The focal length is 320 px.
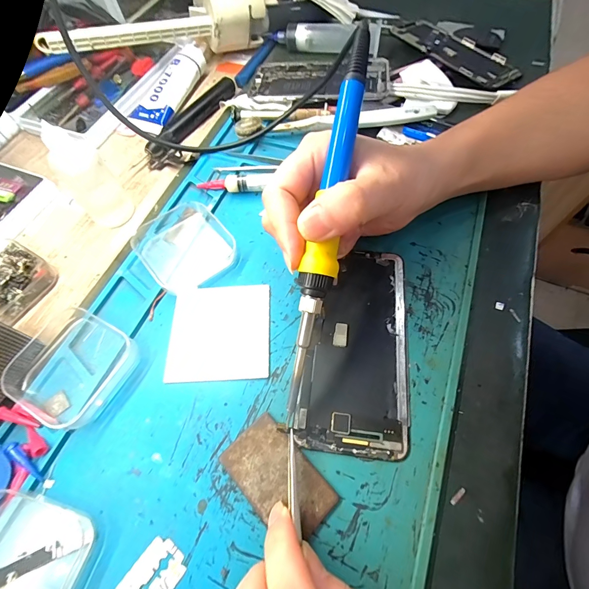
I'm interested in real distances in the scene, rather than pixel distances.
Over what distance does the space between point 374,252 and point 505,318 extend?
0.098 m

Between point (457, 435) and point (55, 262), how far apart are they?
0.317 meters

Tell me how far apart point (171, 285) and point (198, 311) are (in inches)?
1.17

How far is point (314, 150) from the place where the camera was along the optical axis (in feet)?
0.586

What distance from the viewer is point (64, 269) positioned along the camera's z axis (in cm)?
25.6

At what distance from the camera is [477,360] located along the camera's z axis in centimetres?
20.5

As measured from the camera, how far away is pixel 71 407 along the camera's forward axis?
0.197 m

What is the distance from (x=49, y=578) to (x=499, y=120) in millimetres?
373

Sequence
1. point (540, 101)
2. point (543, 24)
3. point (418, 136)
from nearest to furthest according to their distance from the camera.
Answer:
point (540, 101)
point (418, 136)
point (543, 24)

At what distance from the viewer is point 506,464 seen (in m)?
0.176

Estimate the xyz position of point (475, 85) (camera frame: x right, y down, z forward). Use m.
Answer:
(0.176, -0.203, 0.309)

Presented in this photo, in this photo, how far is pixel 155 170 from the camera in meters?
0.302

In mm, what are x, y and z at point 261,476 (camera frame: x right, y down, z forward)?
(-18, 100, 176)

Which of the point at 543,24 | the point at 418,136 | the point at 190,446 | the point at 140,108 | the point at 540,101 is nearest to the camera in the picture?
the point at 190,446

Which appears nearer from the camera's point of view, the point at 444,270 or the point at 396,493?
the point at 396,493

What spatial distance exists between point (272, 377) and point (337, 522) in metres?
0.084

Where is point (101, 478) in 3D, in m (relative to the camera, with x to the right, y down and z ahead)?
(-0.109, 0.104, 0.181)

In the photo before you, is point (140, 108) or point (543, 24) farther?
point (543, 24)

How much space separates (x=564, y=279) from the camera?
3.390 ft

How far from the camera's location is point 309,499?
0.556ft

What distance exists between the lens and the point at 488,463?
177 mm

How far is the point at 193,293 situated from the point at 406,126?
244 millimetres

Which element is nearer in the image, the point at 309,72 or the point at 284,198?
the point at 284,198
